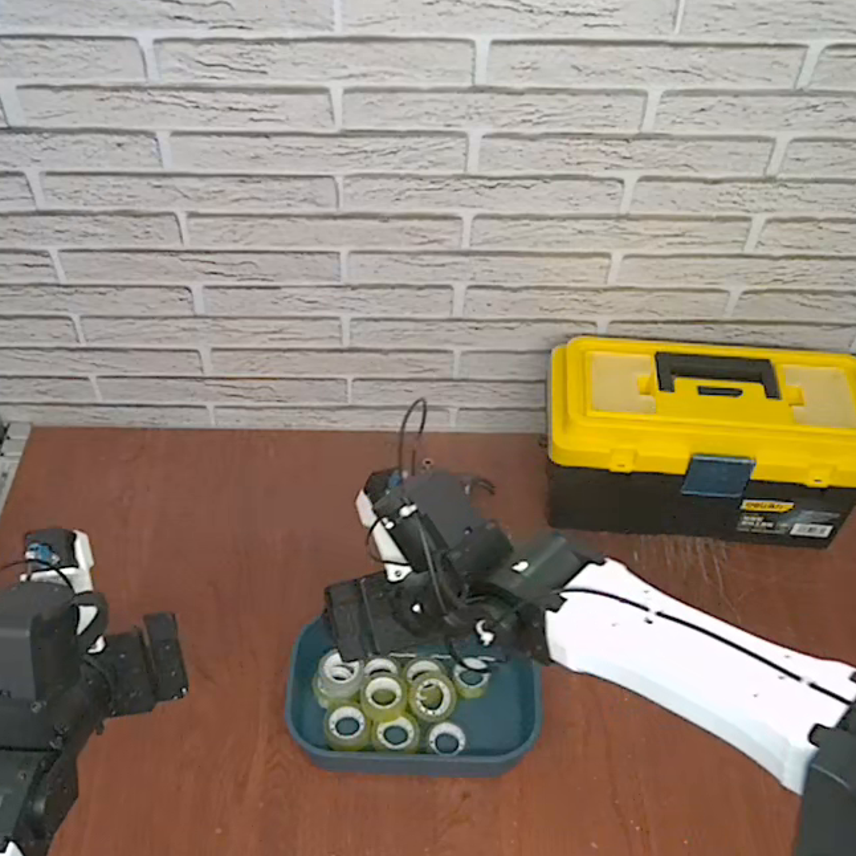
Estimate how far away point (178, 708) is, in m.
0.987
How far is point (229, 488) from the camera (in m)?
1.178
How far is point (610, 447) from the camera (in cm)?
101.3
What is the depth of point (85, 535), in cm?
71.1
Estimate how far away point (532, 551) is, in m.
0.645
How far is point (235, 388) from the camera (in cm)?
121.8
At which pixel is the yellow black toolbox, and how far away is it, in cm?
(773, 444), 100.4 cm
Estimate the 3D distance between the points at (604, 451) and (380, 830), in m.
0.448
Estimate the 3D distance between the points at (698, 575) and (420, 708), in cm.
37.4
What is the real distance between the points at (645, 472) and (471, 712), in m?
0.311
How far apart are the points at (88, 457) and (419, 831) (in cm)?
63.8
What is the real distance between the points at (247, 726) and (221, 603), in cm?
15.8
